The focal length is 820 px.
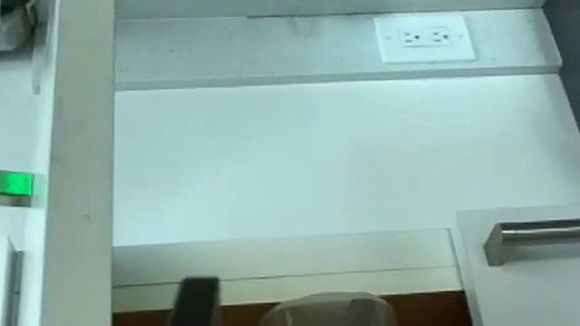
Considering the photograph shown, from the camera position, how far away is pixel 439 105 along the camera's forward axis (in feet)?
3.476

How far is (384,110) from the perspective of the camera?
104.9 cm

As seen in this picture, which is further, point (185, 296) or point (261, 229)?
point (261, 229)

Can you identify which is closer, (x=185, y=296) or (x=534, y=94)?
(x=185, y=296)

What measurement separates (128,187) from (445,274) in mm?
495

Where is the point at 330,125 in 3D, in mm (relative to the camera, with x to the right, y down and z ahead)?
(50, -47, 1031)

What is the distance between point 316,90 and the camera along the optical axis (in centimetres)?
105.9

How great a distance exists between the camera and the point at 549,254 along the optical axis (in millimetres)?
562

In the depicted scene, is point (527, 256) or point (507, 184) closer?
point (527, 256)

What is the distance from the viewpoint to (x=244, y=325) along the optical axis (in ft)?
1.848

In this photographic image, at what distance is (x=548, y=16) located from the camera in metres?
1.131

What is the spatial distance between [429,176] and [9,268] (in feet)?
1.942

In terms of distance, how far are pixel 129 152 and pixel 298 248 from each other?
46.9 cm

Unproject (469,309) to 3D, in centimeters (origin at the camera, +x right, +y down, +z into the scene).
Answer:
(13.0, 10.7, 58.9)

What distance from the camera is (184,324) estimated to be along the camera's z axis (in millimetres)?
134

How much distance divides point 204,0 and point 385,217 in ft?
1.209

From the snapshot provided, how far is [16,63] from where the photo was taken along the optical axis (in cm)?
104.0

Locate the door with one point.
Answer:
(82, 119)
